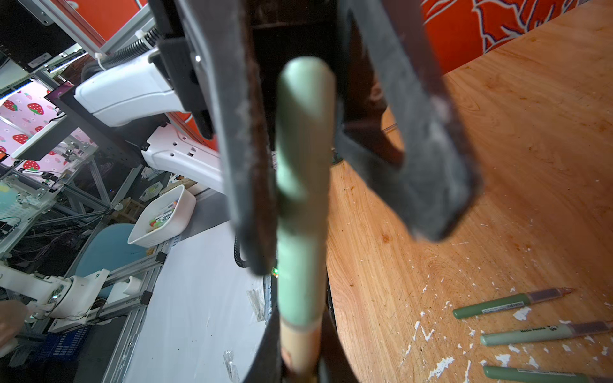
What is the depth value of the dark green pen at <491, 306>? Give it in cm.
I'd estimate 26.3 cm.
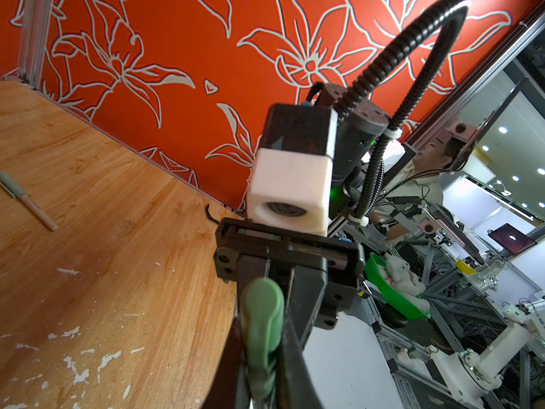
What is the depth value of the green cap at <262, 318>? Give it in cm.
I'd estimate 7.2 cm.
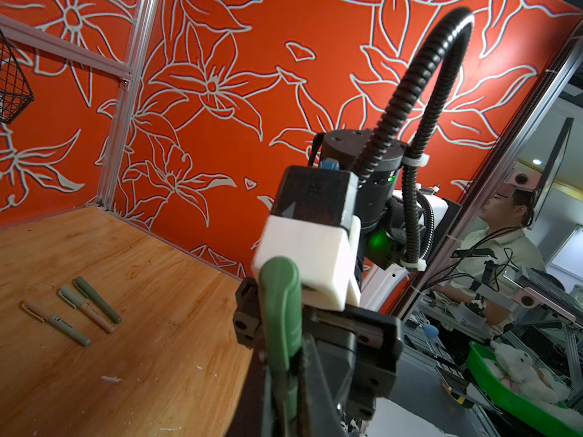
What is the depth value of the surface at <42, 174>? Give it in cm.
I'd estimate 56.6 cm.
